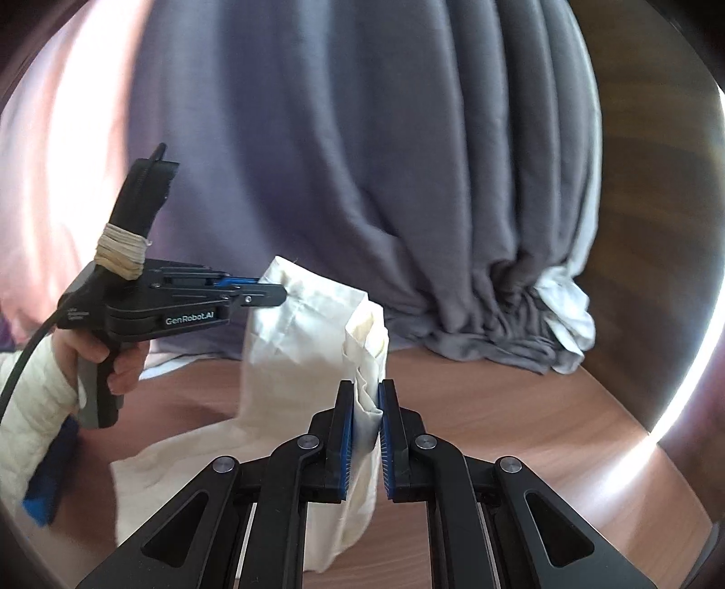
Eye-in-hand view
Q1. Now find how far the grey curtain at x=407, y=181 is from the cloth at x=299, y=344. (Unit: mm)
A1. I get 243 millimeters.

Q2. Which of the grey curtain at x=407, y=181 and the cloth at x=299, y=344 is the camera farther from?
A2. The more distant is the grey curtain.

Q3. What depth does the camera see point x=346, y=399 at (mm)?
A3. It's about 105 millimeters away.

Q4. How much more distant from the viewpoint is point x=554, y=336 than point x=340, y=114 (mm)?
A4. Around 101 millimeters deeper.

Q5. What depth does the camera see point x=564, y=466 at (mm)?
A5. Roughly 242 millimeters.

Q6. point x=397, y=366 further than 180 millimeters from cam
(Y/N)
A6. Y.

